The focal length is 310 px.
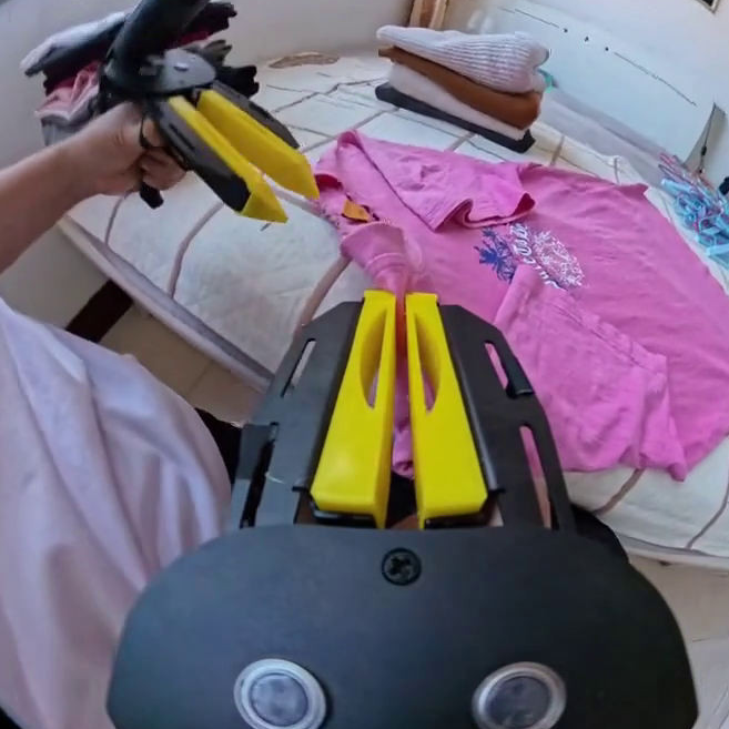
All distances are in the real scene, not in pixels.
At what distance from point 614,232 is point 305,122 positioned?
22.33 inches

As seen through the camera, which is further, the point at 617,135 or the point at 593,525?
the point at 617,135

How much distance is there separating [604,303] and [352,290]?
0.289 metres

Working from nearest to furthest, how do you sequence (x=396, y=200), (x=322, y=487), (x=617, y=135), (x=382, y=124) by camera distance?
(x=322, y=487), (x=396, y=200), (x=382, y=124), (x=617, y=135)

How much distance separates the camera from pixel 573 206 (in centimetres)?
37.5

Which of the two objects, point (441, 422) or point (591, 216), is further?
point (591, 216)

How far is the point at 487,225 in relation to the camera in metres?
0.332

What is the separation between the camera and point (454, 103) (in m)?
0.458

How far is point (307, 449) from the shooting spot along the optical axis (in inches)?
2.84

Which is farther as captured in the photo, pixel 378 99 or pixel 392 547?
pixel 378 99

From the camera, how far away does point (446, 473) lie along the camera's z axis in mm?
66

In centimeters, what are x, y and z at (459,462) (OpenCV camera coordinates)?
(2.1, 2.3, 6.7)

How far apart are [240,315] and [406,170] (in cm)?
29.6

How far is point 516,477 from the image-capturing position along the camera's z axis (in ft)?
0.203

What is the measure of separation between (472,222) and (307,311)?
0.221m

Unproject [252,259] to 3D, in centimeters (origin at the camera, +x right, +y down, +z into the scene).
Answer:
(-11.7, -10.5, 29.8)

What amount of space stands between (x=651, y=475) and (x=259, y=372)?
0.436 meters

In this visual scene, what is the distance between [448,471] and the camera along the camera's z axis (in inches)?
2.61

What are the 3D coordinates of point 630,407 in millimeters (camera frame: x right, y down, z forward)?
(251, 48, 225)

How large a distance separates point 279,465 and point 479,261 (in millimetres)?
303

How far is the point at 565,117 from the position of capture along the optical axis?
29.56 inches

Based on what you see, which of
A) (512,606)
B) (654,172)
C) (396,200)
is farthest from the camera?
(654,172)

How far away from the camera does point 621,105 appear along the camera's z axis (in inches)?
38.06
